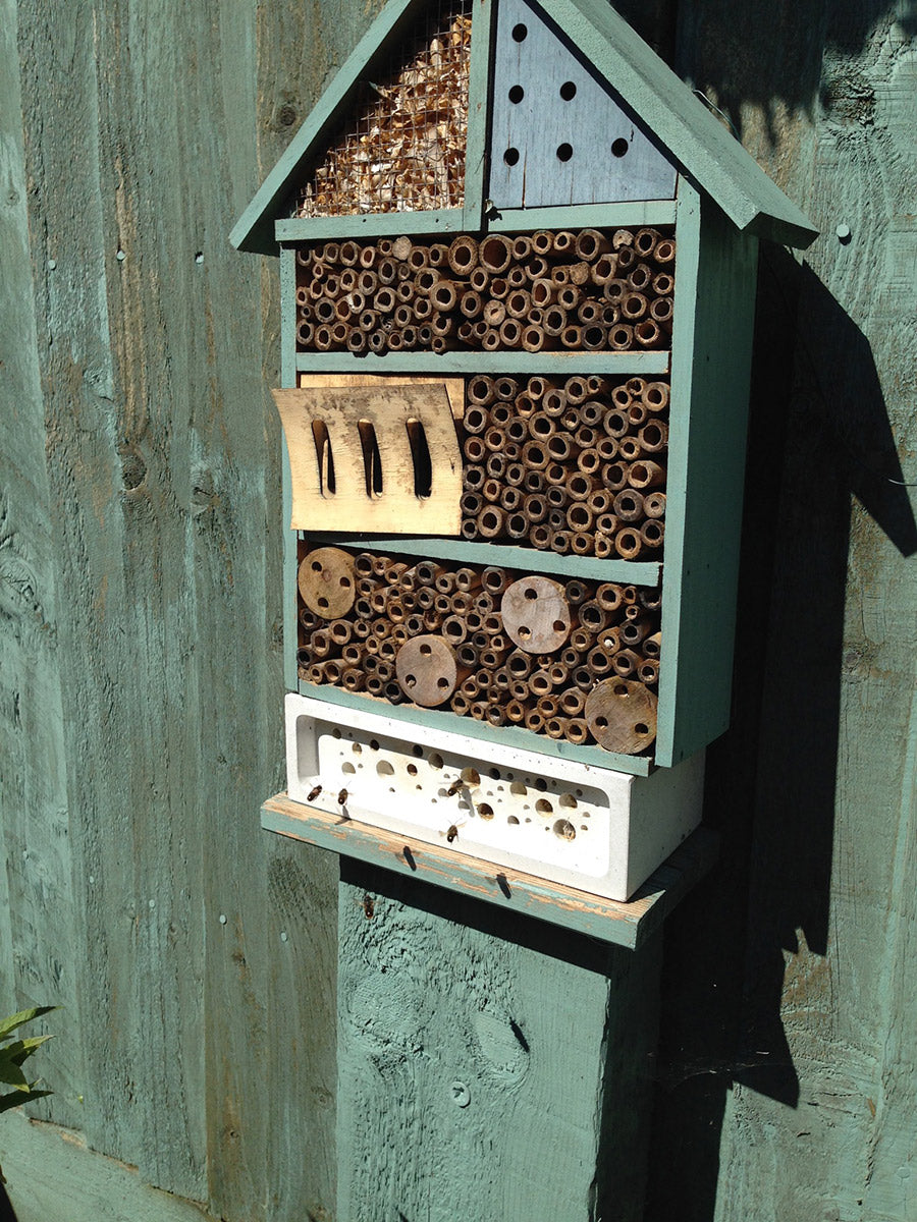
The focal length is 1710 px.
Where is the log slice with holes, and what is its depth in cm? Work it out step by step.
Location: (427, 670)
Edge pixels: (420, 636), (434, 708)
Apparent size = sqrt((434 - 420)^2 + (708 - 636)^2) = 73 px
True size ≈ 4.5 cm
Depth = focal length * true size / apparent size = 1710 * 4.5 / 73 = 105.4 cm
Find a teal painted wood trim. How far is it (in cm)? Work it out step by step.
Location: (680, 450)
Edge pixels: (665, 758), (690, 185)
Apparent size = sqrt((690 - 665)^2 + (758 - 185)^2) = 574 px
True size ≈ 31.9 cm
Depth = focal length * true size / apparent size = 1710 * 31.9 / 574 = 95.0 cm
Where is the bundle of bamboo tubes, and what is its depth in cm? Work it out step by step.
Location: (490, 291)
Edge pixels: (295, 298), (673, 287)
Apparent size = sqrt((673 - 295)^2 + (298 - 287)^2) = 378 px
True size ≈ 22.2 cm
Depth = focal length * true size / apparent size = 1710 * 22.2 / 378 = 100.4 cm
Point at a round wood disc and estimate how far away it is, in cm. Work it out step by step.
Location: (536, 615)
Edge pixels: (524, 576), (549, 653)
Apparent size = sqrt((549 - 524)^2 + (653 - 576)^2) = 81 px
True size ≈ 4.7 cm
Depth = focal length * true size / apparent size = 1710 * 4.7 / 81 = 99.2 cm
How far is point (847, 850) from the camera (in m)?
1.093
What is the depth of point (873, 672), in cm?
106.9
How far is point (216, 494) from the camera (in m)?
1.332
